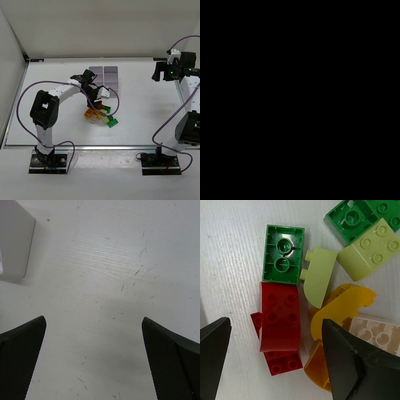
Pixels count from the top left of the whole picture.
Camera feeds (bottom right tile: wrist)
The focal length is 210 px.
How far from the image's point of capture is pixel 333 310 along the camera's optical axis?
17.4 centimetres

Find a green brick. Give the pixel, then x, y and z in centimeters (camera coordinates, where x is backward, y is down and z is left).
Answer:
(283, 253), at (-17.5, -3.9, 1.4)

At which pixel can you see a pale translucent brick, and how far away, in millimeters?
[378,336], 189 millimeters

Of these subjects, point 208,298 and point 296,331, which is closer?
point 296,331

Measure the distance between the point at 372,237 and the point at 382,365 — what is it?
0.445ft

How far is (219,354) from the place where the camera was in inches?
4.91

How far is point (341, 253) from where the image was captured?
18.6cm

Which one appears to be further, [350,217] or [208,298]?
[208,298]

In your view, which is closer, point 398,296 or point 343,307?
point 343,307

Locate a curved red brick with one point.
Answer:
(279, 315)

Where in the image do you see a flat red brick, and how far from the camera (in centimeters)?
[285, 362], 19.3 centimeters

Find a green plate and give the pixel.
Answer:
(376, 201)

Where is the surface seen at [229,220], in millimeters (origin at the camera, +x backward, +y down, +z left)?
(-190, -75, 66)

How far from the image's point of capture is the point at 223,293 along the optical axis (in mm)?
200

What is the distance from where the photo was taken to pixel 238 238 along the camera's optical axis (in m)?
0.193

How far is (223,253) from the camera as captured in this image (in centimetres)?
19.4

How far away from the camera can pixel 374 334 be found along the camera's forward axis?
0.619 ft

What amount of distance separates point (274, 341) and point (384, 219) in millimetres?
134

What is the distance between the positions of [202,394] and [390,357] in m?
0.088

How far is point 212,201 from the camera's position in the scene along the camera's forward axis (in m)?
0.187

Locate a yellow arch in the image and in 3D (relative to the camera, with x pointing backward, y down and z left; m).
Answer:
[344,306], at (-0.174, 0.005, -0.036)

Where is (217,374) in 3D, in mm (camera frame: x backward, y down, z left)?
(-121, 45, 50)

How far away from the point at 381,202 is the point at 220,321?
0.161 metres
